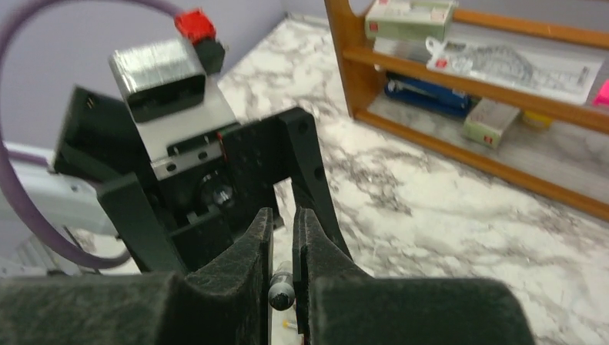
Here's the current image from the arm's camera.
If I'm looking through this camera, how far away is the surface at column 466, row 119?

About 50.6 centimetres

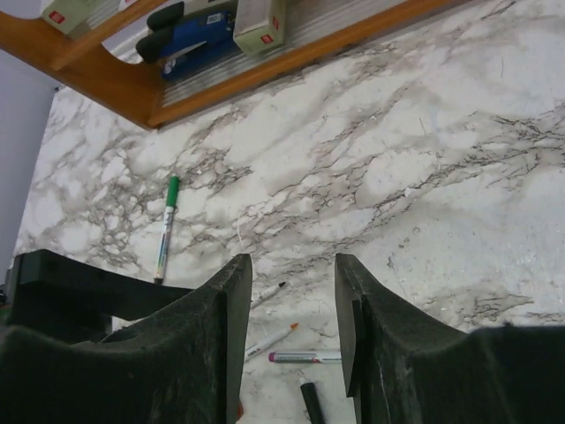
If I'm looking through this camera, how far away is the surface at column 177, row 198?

About 51.4 centimetres

